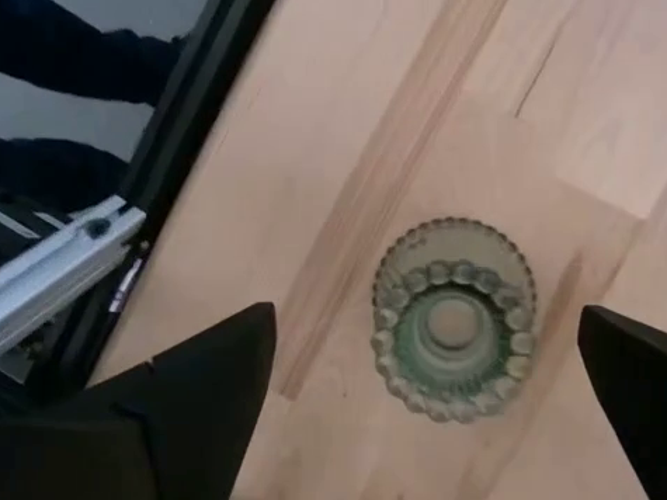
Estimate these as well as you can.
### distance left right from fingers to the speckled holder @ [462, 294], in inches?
Looks like 0.6 in right.

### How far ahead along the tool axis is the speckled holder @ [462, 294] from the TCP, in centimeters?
Roughly 4.5 cm ahead of the tips.

